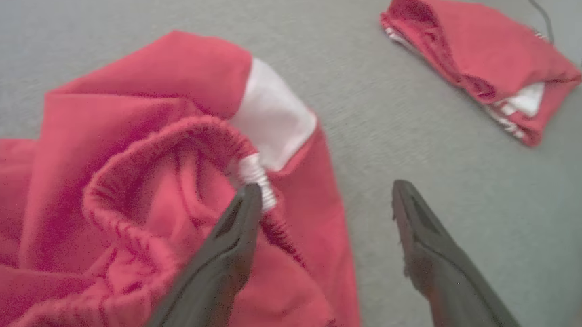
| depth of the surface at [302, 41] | 0.28 meters. |
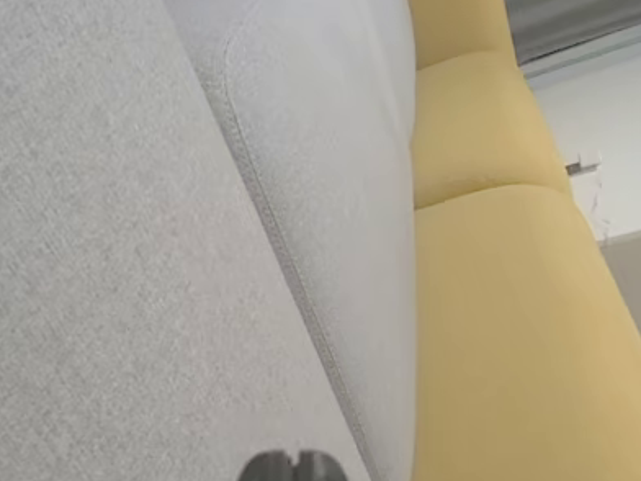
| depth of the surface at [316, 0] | 1.05 meters. |
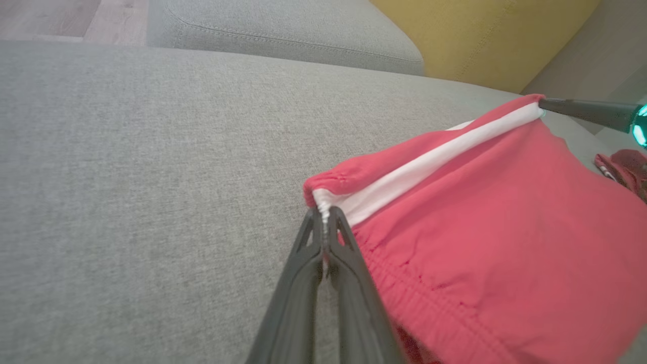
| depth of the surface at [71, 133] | 0.13 meters. |
